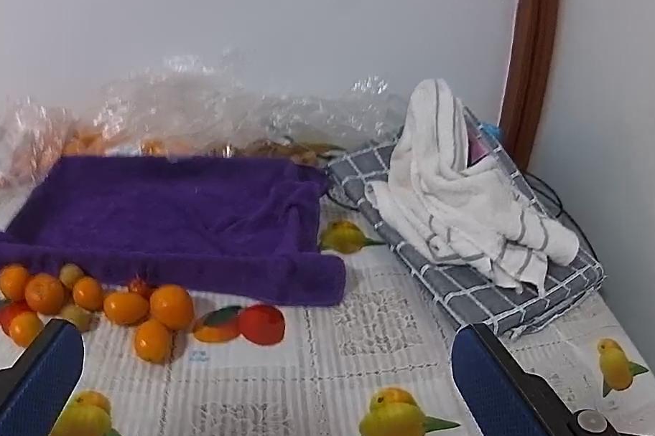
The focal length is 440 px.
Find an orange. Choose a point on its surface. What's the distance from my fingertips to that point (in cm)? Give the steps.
Where the fingertips would meet: pixel (270, 320), depth ~ 12.9 cm
Orange: pixel (172, 304), depth ~ 37.1 cm
Ahead = object depth - fingertip depth = 37.1 - 12.9 = 24.2 cm
Right of the fingertips ~ -8.3 cm
Down from the fingertips ~ 5.6 cm
Total distance = sqrt(ahead**2 + right**2 + down**2) = sqrt(24.2**2 + (-8.3)**2 + 5.6**2) = 26.2 cm
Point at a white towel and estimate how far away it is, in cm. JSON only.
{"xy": [463, 213], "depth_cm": 42.3}
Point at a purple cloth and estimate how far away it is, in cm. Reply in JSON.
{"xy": [195, 223], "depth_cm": 51.3}
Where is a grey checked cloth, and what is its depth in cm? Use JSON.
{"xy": [471, 300], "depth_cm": 37.2}
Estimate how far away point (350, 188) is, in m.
0.533
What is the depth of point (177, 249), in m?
0.477
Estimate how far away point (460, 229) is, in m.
0.416
